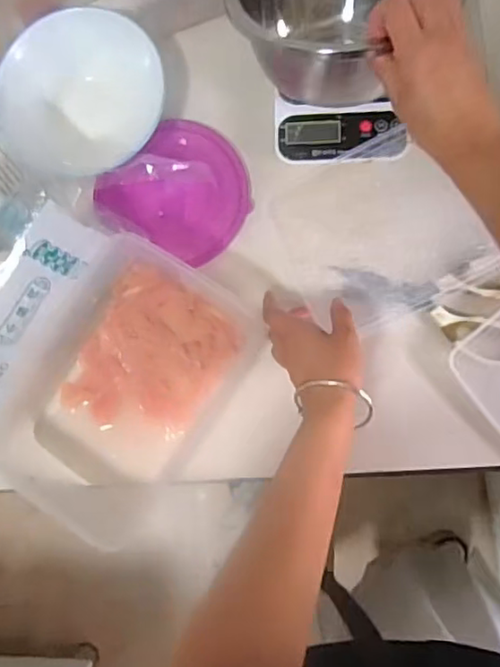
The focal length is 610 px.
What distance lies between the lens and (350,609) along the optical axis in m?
0.539

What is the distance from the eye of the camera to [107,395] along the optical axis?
2.007 ft

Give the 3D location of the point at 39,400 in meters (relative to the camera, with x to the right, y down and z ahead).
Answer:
(-0.216, 0.068, 0.607)

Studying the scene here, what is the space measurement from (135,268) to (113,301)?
0.142ft

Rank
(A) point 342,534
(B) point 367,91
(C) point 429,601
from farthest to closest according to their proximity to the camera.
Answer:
1. (A) point 342,534
2. (C) point 429,601
3. (B) point 367,91

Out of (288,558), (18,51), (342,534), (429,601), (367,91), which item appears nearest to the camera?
(288,558)

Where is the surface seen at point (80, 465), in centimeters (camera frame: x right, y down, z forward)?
(-17.9, 13.8, 62.3)

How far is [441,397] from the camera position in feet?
2.025

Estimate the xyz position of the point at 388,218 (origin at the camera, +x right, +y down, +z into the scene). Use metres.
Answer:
(0.132, -0.112, 0.604)

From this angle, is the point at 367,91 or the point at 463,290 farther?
the point at 463,290

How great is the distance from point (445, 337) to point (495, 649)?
28.5cm

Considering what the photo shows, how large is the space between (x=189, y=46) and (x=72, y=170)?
0.181 m

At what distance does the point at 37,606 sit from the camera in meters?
1.427

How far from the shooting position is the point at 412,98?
450 mm

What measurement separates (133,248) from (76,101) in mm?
191

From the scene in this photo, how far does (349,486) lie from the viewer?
1.364m

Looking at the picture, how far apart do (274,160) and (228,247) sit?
0.321 feet

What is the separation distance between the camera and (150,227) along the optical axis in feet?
2.094

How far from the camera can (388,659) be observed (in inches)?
19.03

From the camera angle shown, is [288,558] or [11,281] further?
[11,281]

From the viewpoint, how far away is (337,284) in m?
0.608

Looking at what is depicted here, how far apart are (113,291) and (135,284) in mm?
25
